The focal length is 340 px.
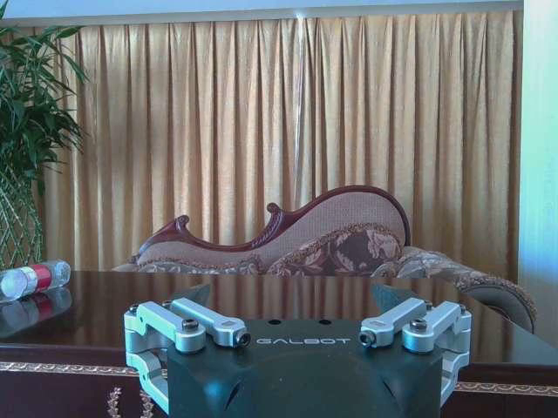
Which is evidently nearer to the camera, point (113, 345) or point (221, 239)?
point (113, 345)

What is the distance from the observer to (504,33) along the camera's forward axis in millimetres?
2484

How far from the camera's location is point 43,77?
2.342m

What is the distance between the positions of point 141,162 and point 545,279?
9.130 ft

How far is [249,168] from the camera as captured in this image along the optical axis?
2.611 meters

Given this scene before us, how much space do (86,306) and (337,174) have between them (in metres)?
2.192

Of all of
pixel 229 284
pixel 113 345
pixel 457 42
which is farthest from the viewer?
pixel 457 42

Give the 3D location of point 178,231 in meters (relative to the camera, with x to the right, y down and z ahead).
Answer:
(-0.603, 0.124, 2.131)

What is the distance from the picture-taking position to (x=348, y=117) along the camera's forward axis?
8.494ft

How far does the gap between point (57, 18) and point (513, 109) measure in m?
3.381

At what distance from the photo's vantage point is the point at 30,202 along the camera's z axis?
82.64 inches

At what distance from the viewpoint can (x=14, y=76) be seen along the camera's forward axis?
2.051 metres

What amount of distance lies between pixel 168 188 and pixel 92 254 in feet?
2.681

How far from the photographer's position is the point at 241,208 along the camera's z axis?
103.85 inches

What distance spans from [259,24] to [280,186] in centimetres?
124.1

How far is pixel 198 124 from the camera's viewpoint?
8.674 ft

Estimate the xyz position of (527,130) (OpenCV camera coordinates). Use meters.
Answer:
(1.526, -0.491, 2.036)

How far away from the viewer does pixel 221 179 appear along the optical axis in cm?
263.3

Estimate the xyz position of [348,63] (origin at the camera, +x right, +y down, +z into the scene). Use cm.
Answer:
(55.6, -112.6, 257.1)

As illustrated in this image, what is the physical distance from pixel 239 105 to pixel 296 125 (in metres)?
0.470

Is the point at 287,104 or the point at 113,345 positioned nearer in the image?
the point at 113,345

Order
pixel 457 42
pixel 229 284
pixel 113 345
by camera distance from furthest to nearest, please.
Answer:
pixel 457 42
pixel 229 284
pixel 113 345

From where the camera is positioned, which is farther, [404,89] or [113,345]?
[404,89]
